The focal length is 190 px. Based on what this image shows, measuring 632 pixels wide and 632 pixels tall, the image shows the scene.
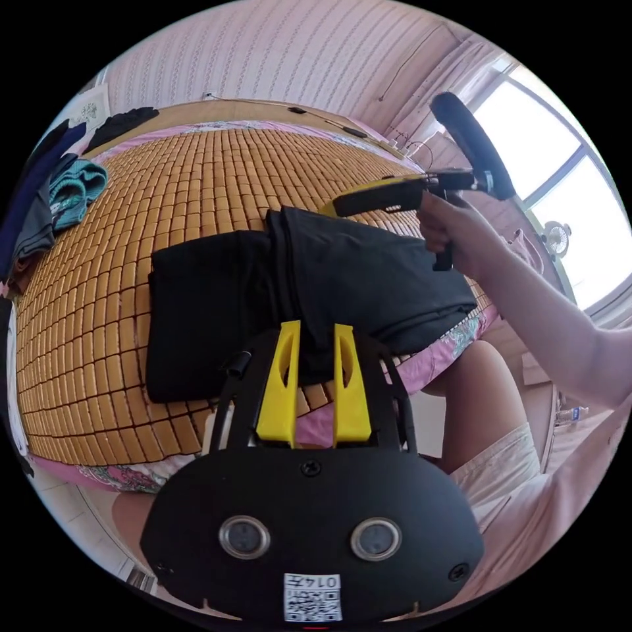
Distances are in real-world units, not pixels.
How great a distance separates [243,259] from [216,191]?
217 millimetres

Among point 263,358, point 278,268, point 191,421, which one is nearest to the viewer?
point 263,358

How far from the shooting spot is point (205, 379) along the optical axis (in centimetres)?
16.1

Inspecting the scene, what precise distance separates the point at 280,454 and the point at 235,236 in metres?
0.245

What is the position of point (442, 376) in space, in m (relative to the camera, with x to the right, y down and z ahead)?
(0.340, 0.149, 0.436)

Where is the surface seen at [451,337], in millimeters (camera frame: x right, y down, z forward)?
(291, 32, 346)

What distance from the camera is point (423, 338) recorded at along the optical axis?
29.6 cm

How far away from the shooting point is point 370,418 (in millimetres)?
66

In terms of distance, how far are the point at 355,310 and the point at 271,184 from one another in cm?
33.7

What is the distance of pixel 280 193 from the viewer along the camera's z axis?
329 mm

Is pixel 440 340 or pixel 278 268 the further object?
pixel 440 340

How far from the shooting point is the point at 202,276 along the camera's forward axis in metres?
0.187

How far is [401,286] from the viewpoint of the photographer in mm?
306

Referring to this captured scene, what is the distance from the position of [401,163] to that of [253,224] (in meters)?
1.110

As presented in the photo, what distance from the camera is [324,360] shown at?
21.1 cm

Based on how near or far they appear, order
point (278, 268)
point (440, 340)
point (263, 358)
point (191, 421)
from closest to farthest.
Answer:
point (263, 358) < point (191, 421) < point (278, 268) < point (440, 340)

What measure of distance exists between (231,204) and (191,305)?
0.222 meters

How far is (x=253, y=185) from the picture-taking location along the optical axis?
0.313m

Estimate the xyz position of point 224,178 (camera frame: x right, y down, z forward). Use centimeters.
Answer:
(-20.5, -30.9, 29.5)

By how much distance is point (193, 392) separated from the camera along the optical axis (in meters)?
0.155

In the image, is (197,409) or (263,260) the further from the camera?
(263,260)

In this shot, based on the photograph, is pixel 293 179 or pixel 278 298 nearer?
pixel 278 298

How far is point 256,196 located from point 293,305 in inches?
10.18
